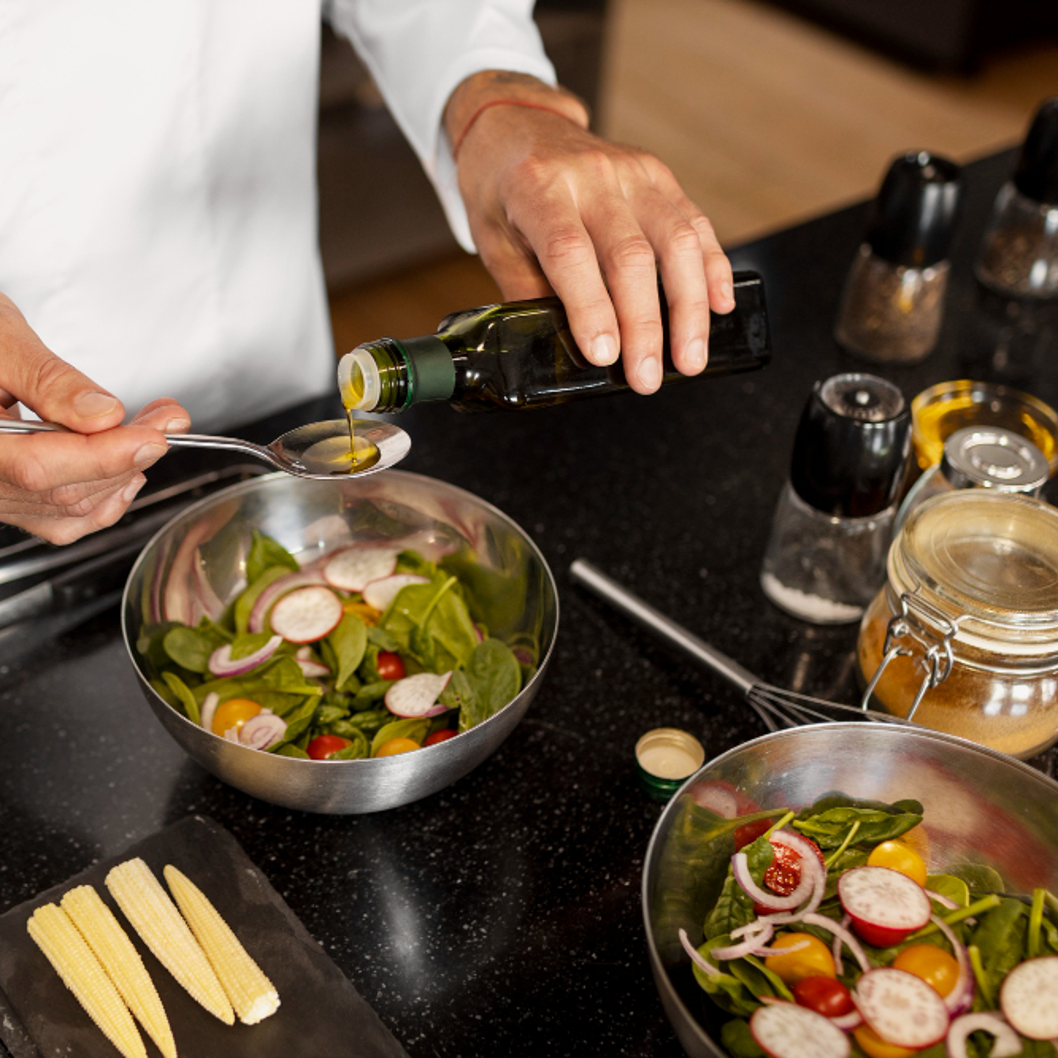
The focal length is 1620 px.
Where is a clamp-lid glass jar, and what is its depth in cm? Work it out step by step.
Position in the image: (985, 621)
Edges: (954, 732), (1023, 497)
Apparent span = sqrt((1023 - 954)**2 + (732 - 497)**2) = 245 px
True span ~ 9.8 cm
Distance from the camera = focal length * true span / apparent span = 1620 * 9.8 / 245 = 64.8 cm
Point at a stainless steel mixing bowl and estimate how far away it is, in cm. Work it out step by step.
Position in the image: (310, 535)
Edges: (122, 611), (554, 617)
Apparent span = sqrt((554 - 122)**2 + (617 - 611)**2) = 432 px
True span ~ 19.4 cm
Distance from the camera = focal length * true span / apparent span = 1620 * 19.4 / 432 = 72.7 cm
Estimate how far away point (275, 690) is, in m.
0.678
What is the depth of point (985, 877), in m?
0.610
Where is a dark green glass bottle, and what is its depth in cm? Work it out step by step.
Position in the image: (530, 357)
Edges: (337, 376), (768, 332)
Apparent span = sqrt((768 - 337)**2 + (376 - 332)**2) = 433 px
True span ~ 17.9 cm
Distance from the camera = focal length * true span / apparent span = 1620 * 17.9 / 433 = 67.0 cm
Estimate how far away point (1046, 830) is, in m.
0.594
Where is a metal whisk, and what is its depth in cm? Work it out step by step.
Position in the image: (725, 667)
Edges: (573, 575), (909, 724)
Apparent span = sqrt((909 - 573)**2 + (724 - 575)**2) = 368 px
True span ~ 16.0 cm
Distance from the camera = focal length * true span / apparent span = 1620 * 16.0 / 368 = 70.4 cm
